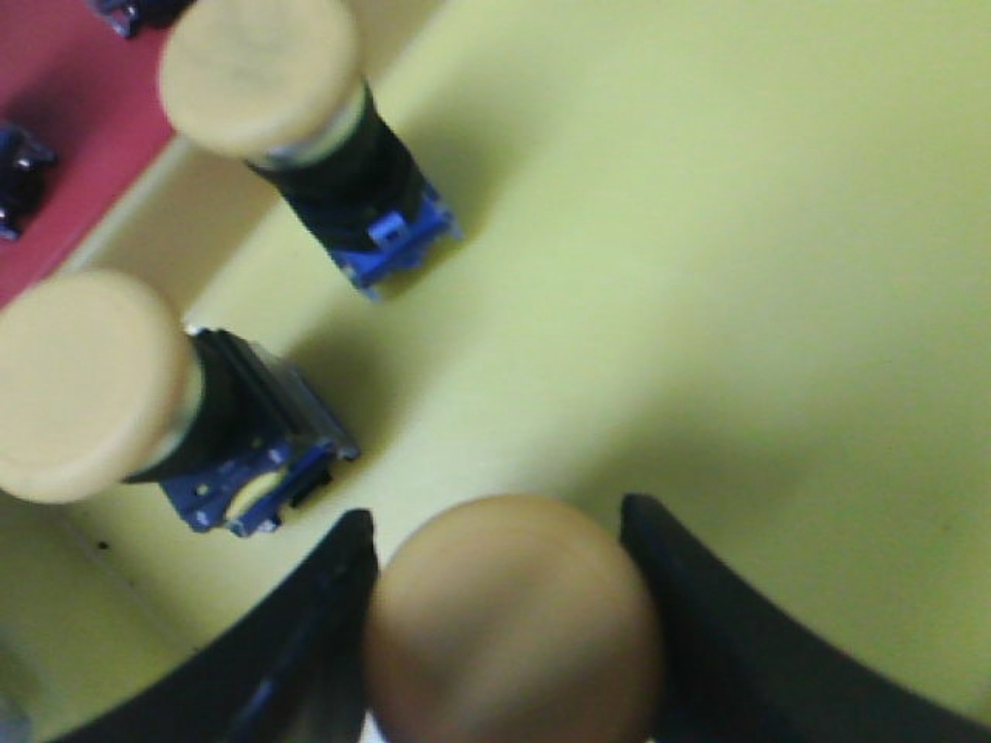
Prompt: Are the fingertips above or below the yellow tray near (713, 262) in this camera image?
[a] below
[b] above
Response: [a]

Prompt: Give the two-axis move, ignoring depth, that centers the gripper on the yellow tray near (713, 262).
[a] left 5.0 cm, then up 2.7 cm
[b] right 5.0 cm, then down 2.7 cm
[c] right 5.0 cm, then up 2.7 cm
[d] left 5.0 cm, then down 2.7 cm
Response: [c]

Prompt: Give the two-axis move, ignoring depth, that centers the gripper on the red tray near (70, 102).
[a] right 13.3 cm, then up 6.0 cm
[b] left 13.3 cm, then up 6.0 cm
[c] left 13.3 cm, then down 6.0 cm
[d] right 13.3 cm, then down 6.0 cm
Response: [b]

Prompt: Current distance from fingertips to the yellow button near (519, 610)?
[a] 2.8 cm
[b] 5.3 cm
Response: [a]

